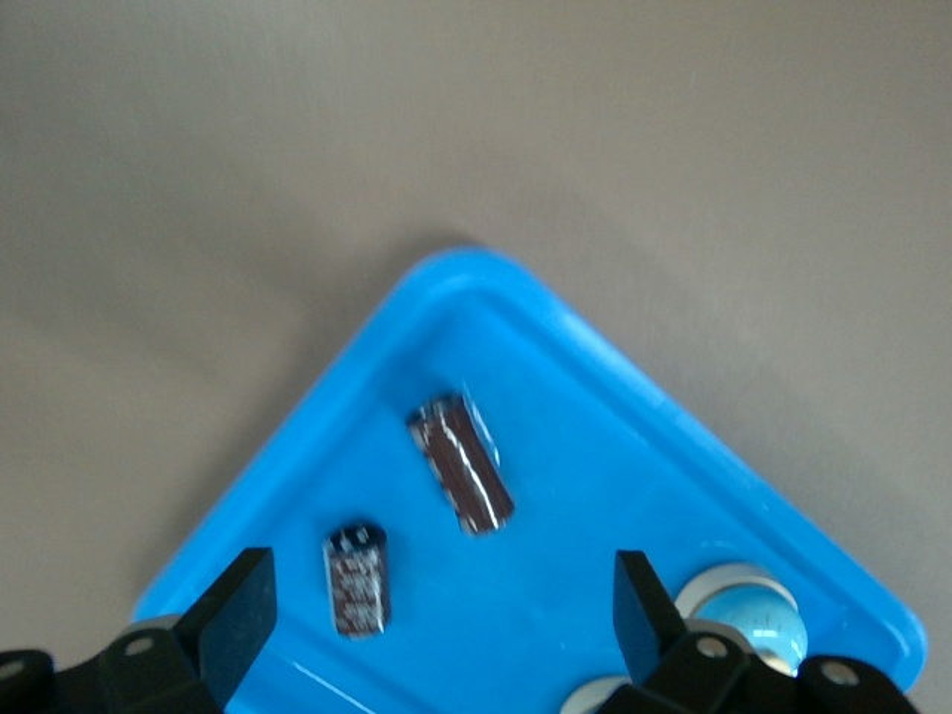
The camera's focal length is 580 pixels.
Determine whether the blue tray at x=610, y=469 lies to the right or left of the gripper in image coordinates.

Right

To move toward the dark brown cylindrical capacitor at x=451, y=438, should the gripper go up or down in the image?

Up

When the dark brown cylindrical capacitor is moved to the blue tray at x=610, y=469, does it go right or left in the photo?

Right

